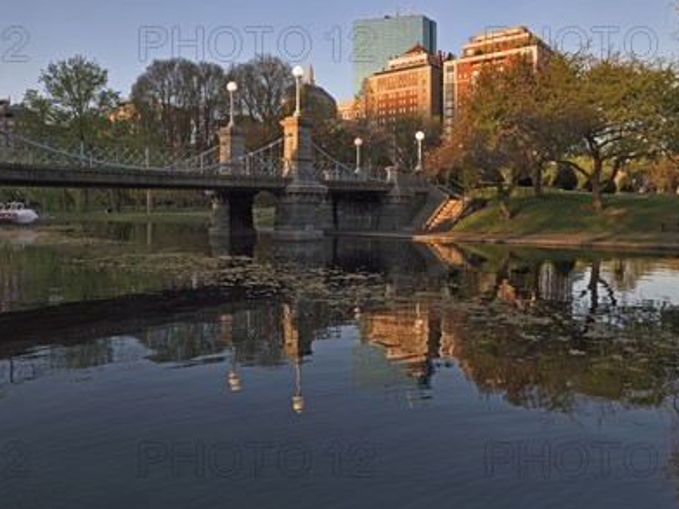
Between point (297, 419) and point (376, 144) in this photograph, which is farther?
point (376, 144)

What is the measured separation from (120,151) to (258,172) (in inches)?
1079

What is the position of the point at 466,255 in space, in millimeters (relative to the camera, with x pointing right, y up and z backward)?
(6486, -20, -32922)

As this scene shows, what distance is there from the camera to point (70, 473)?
616cm

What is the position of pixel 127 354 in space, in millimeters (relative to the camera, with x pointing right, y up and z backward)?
(-3808, -1780, -11268)

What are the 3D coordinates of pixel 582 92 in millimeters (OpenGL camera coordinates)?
(16700, 11181, -44178)

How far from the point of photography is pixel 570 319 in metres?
14.6

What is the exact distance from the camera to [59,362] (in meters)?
10.6

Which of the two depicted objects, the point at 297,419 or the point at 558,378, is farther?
the point at 558,378

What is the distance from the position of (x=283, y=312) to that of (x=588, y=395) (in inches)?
322

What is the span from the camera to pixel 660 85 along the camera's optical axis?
141 feet

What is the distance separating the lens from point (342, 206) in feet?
187

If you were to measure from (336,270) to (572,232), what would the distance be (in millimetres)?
22570

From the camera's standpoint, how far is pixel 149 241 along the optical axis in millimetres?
40218

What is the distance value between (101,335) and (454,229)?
38.1 m

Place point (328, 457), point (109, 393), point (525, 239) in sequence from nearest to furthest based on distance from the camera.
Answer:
point (328, 457) < point (109, 393) < point (525, 239)

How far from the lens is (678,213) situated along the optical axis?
43033 mm

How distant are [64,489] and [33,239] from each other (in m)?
39.2

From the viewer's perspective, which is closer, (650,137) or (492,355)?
(492,355)

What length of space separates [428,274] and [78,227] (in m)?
41.0

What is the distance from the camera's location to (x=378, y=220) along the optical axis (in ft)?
177

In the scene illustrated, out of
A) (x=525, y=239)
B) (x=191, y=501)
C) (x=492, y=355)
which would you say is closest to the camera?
(x=191, y=501)

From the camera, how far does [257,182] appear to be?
130ft
